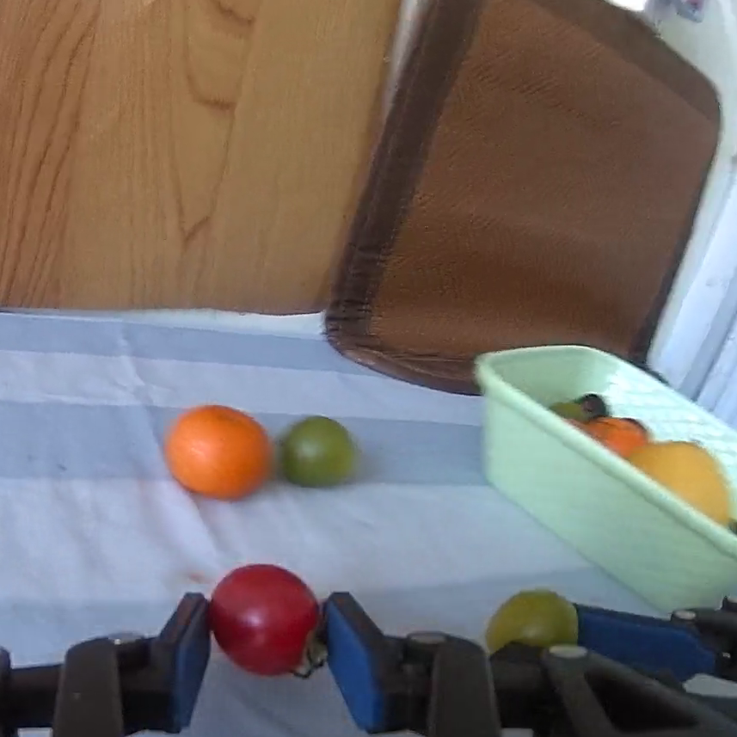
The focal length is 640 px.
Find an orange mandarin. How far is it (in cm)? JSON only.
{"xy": [219, 450], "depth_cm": 22.8}
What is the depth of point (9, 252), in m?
0.34
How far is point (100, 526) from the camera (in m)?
0.21
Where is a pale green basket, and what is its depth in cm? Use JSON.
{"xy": [604, 484], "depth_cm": 24.1}
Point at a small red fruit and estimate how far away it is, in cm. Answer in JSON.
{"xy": [265, 617], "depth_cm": 14.0}
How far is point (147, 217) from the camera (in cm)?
36.5
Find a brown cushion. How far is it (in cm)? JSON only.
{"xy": [536, 170], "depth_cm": 41.1}
